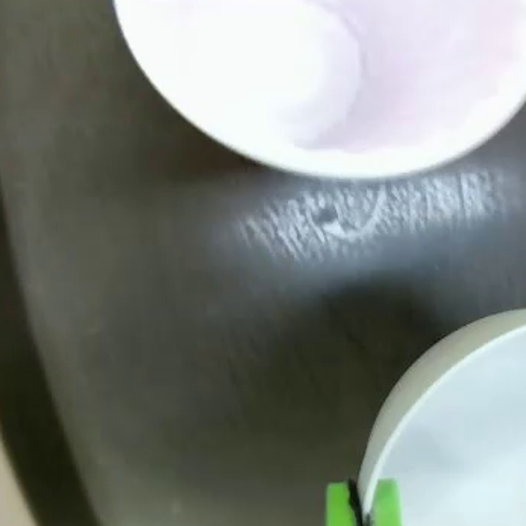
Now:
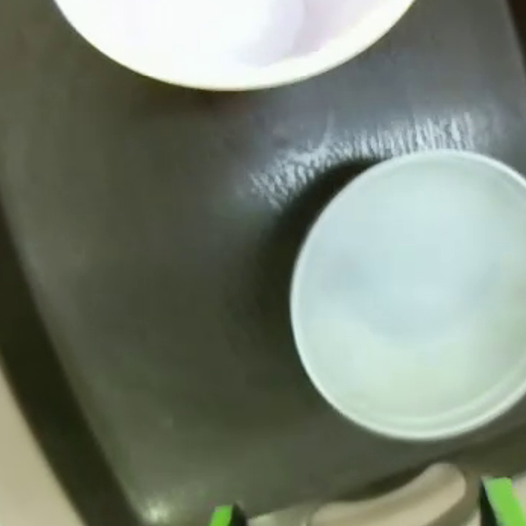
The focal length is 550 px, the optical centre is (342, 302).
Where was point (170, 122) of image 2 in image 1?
[207, 179]
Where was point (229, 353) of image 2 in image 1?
[248, 434]
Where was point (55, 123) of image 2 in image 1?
[79, 165]
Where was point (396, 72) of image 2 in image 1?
hidden
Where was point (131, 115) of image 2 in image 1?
[164, 167]
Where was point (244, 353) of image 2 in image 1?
[264, 435]
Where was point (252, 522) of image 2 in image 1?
out of view
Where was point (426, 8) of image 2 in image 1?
hidden
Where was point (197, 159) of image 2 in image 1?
[233, 224]
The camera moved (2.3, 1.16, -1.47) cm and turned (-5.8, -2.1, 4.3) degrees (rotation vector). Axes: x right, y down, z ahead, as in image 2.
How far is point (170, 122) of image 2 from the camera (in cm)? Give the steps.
In image 1: (207, 179)
Lens distortion: too large to triangulate
Depth by eye: about 21.4 cm
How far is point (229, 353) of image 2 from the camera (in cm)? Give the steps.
In image 1: (248, 434)
Lens distortion: small
With the camera's turn undone = (248, 434) rotated by (5.8, 2.1, -4.3) degrees = (278, 382)
Disparity in x = 278 - 229 = 49 px
Pixels from centre = 278 - 342 = -64 px
Depth = (focal length * move right - pixels from centre * move ahead) / disparity = (550 * 2.3 - (-64) * (-1.47)) / 49 = (1265 - 94.08) / 49 = 1170.92 / 49 = 23.9 cm
